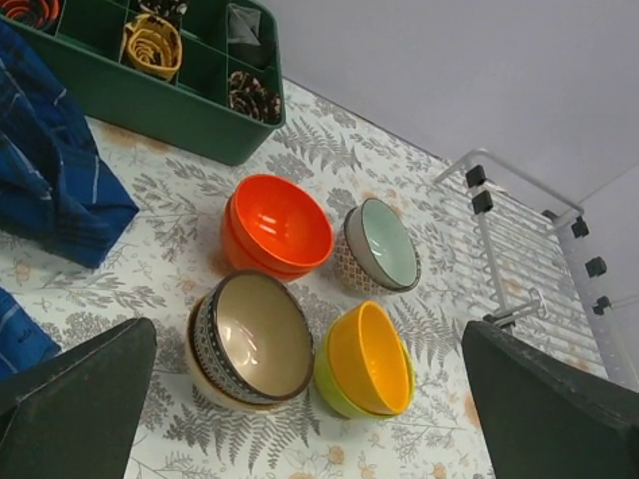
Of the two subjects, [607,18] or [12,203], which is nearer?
[12,203]

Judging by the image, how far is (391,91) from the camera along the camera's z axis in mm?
875

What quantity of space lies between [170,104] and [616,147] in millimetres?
840

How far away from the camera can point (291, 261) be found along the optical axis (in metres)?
0.527

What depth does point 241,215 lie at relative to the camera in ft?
1.726

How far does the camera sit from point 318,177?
72.7 cm

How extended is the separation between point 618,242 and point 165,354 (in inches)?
35.72

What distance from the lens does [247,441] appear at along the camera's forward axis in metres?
0.459

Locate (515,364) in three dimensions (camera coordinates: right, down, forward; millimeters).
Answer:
(42, 27, 112)

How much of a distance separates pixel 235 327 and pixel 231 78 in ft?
1.005

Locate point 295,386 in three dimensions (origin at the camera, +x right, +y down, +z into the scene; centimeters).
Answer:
(-1.9, 12.1, 42.9)

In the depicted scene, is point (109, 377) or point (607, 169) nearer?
point (109, 377)

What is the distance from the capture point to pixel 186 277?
0.517m

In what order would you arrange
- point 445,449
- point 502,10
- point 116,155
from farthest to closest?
1. point 502,10
2. point 445,449
3. point 116,155

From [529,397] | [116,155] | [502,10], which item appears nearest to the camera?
[529,397]

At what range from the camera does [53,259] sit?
0.449 m

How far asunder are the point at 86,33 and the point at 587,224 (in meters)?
0.966

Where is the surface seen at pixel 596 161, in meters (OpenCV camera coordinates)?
(0.531, -0.149, 1.021)

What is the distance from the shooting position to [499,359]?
12.2 centimetres

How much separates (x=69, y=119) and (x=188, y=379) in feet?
0.874

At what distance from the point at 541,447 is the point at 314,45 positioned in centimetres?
77.5

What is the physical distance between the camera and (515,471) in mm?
112

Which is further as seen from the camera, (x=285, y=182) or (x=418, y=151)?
(x=418, y=151)
